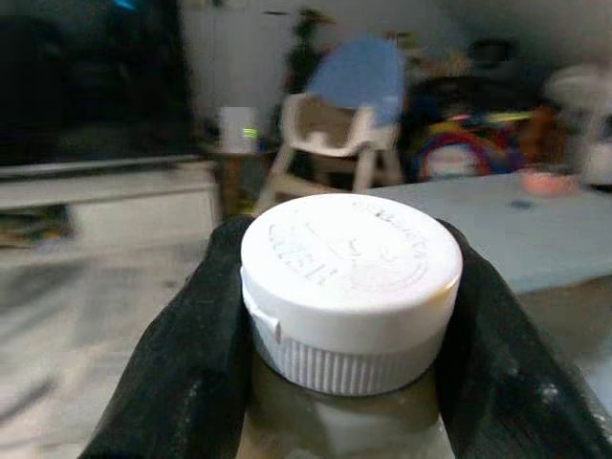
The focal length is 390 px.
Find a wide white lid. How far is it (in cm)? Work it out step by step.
Position in the image: (349, 273)
Edges: (242, 273), (460, 273)
Apparent size = 460 - 242 = 218 px
True size ≈ 3.4 cm
Depth = focal length * true size / apparent size = 390 * 3.4 / 218 = 6.1 cm
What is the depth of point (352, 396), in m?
0.061
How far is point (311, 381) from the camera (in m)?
0.061
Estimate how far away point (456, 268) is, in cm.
6.2
